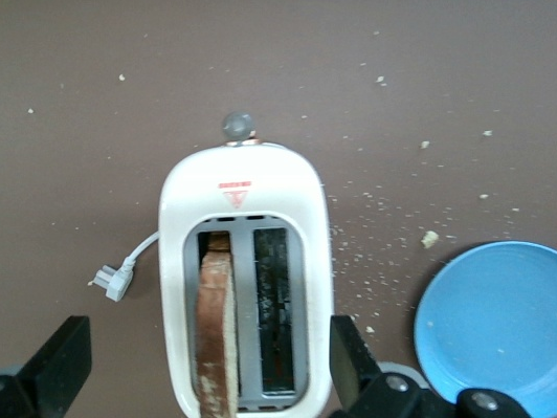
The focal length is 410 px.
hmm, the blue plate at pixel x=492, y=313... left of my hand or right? right
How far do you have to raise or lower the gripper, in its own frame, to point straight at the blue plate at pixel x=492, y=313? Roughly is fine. down: 12 cm
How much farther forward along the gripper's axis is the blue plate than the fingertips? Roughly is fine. 27 cm
